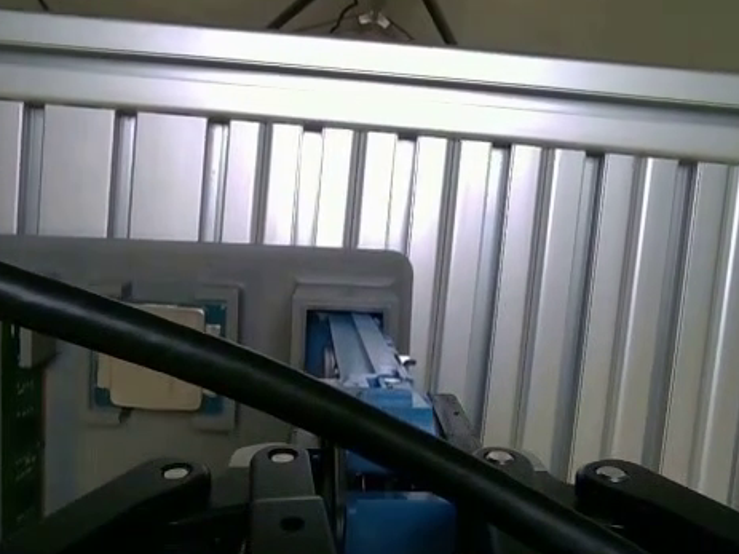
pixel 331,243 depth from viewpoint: 11 in
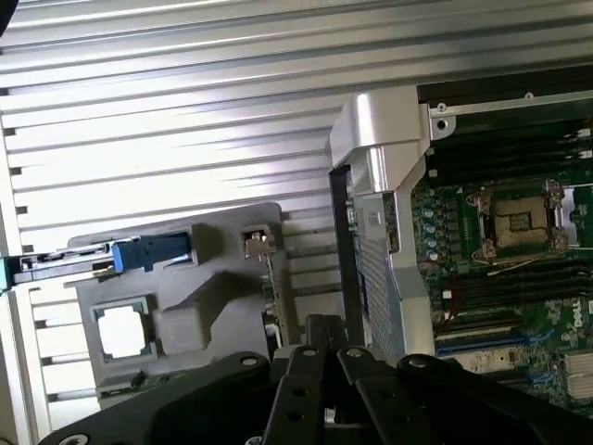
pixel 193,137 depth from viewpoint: 15 in
